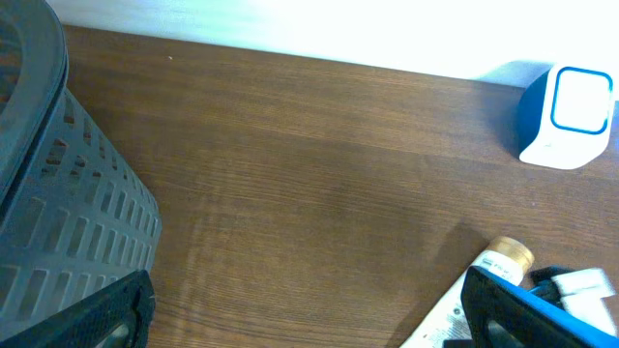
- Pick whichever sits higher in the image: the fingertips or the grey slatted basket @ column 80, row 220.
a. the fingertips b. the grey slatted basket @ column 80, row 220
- b
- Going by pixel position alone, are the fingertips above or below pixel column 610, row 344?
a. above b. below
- a
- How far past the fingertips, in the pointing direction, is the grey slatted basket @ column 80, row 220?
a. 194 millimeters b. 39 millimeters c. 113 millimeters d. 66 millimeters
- c
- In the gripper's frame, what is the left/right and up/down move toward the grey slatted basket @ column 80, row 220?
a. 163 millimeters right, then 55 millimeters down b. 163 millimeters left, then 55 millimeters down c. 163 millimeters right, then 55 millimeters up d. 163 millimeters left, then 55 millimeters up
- b
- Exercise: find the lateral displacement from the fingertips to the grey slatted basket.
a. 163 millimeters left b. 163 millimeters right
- a
